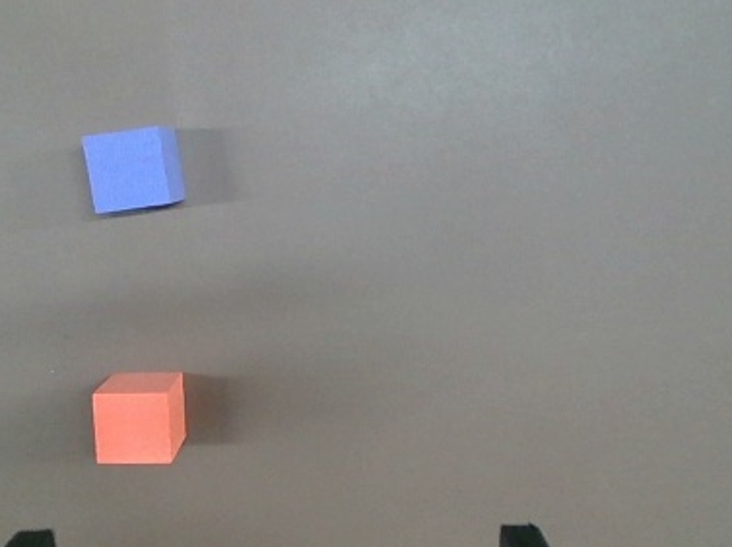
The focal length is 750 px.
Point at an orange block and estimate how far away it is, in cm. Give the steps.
Location: (136, 408)
Edge pixels: (94, 418), (183, 418)
Size in pixels = 183 - 94 = 89 px
True size ≈ 7.2 cm
Depth = focal length * true size / size in pixels = 750 * 7.2 / 89 = 60.7 cm
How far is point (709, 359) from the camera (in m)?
0.65
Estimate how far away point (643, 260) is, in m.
0.64
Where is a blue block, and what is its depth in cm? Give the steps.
Location: (133, 165)
Edge pixels: (128, 131), (139, 208)
Size in pixels = sqrt((139 - 128)^2 + (208 - 131)^2) = 78 px
True size ≈ 6.0 cm
Depth = focal length * true size / size in pixels = 750 * 6.0 / 78 = 57.7 cm
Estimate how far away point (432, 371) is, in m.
0.66
